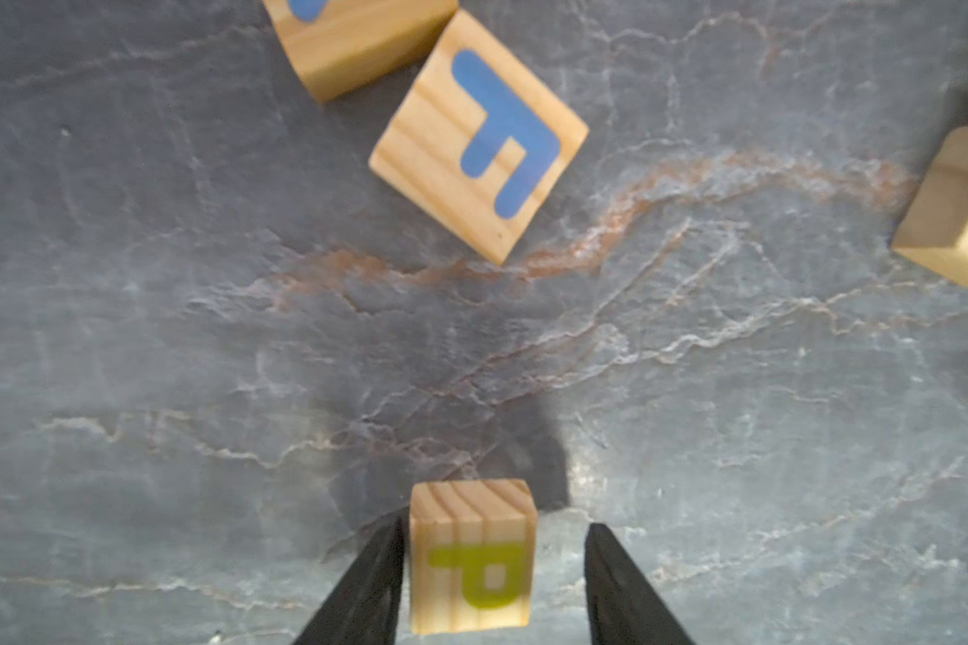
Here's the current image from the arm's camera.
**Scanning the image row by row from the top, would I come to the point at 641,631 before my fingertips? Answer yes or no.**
no

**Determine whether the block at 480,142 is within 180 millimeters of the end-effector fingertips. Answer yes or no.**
yes

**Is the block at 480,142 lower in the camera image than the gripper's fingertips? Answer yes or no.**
no

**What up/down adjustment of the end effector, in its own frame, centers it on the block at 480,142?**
86 millimeters up

